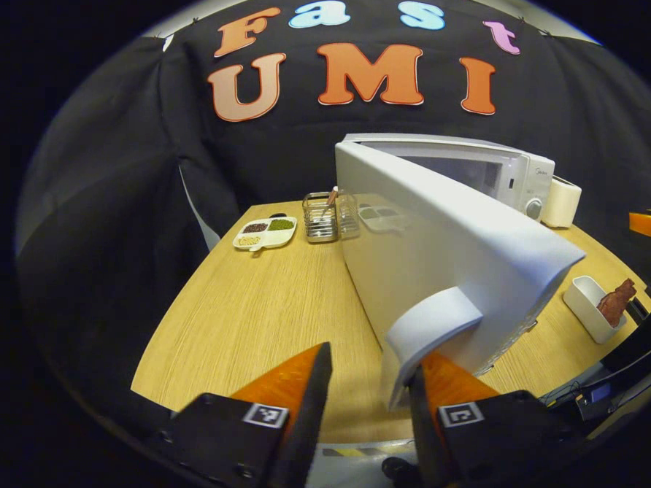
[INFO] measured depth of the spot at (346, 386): 230 millimetres
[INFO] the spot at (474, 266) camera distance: 89 millimetres
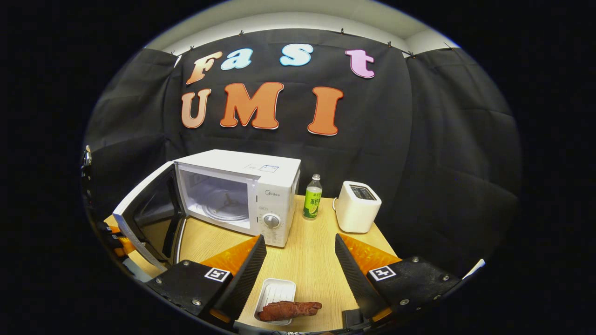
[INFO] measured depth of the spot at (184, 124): 686 millimetres
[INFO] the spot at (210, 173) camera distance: 350 millimetres
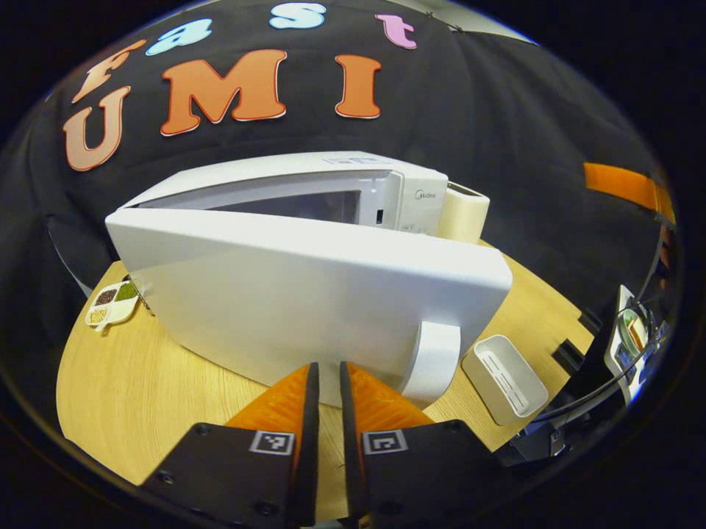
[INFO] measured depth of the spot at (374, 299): 112 millimetres
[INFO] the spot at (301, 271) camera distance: 111 millimetres
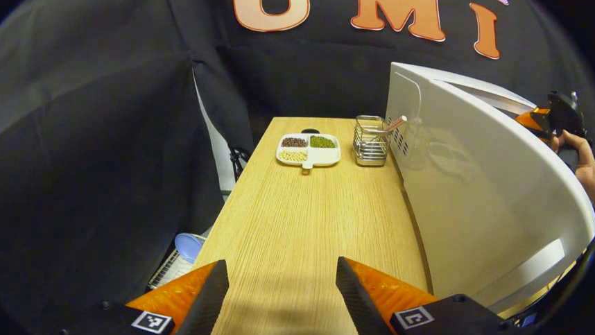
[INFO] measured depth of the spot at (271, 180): 479 millimetres
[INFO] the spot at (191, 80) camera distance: 748 millimetres
